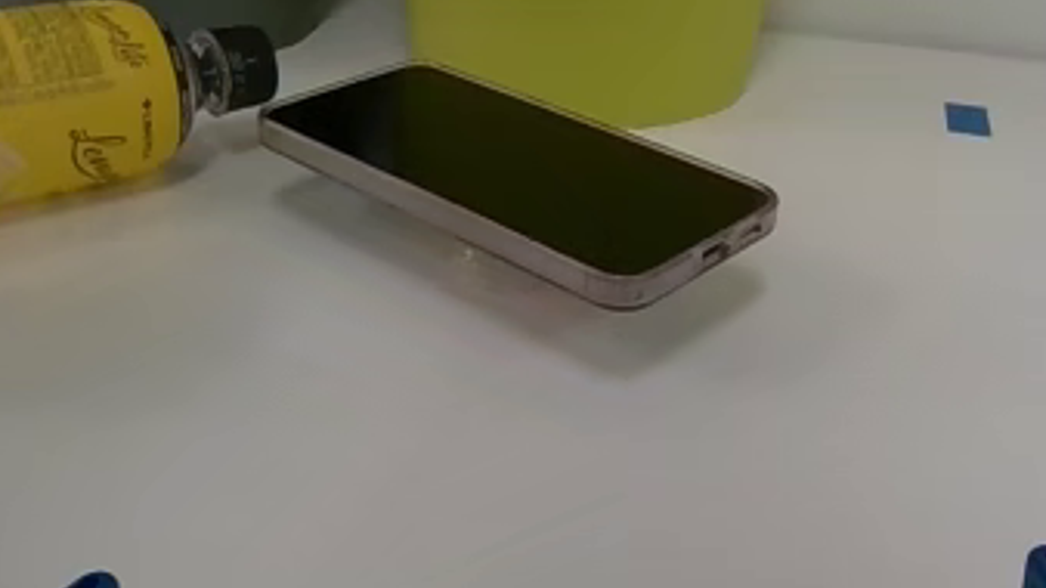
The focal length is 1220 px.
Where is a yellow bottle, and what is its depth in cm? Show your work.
Position in the image: (20, 112)
Edge pixels: (54, 4), (80, 194)
Apparent span = √((80 − 54)² + (194 − 4)²) = 192 px
Real span ≈ 6.5 cm
Distance from the camera = focal length × real span / apparent span = 1220 × 6.5 / 192 = 41.3 cm
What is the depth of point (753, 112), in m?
0.544
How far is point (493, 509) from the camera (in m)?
0.293
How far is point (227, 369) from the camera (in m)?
0.338
